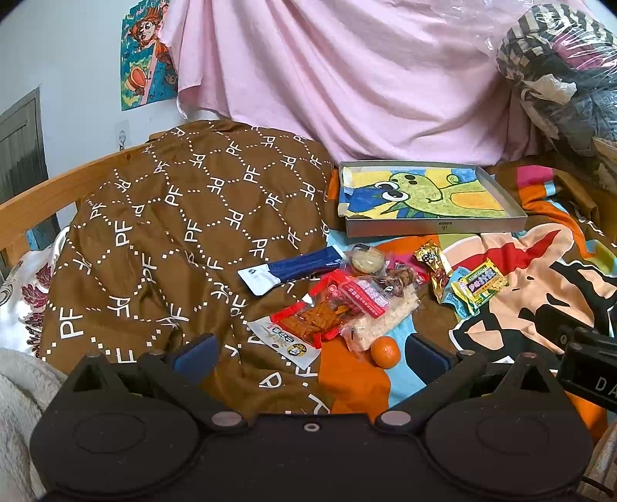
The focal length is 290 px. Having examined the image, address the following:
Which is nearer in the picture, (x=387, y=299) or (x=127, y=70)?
(x=387, y=299)

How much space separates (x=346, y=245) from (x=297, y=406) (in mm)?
324

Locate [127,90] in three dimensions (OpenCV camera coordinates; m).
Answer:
(-0.559, -0.529, 0.618)

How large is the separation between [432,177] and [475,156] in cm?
15.5

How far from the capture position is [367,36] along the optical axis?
1.703 ft

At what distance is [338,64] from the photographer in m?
0.566

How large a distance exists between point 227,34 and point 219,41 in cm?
2.5

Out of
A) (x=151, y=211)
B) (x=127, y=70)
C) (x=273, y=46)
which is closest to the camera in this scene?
(x=151, y=211)

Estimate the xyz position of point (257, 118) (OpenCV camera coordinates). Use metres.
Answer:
(-0.127, -0.343, 0.604)

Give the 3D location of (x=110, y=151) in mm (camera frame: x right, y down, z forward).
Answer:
(-650, -368, 714)

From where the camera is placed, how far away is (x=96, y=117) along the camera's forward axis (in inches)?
25.54

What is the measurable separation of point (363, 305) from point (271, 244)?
0.158 meters

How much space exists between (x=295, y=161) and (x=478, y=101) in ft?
1.697

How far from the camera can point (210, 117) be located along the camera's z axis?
669 mm

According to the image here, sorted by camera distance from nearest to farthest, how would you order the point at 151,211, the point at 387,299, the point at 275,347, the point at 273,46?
the point at 275,347
the point at 387,299
the point at 151,211
the point at 273,46

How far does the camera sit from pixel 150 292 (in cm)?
28.1

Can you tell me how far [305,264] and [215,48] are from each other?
0.592 m

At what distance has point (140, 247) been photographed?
0.947 ft

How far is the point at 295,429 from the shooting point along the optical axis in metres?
0.054

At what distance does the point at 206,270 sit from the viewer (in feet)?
1.093

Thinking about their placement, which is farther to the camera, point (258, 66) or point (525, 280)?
point (258, 66)

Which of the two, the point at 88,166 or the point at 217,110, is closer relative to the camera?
the point at 88,166

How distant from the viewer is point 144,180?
1.312 ft
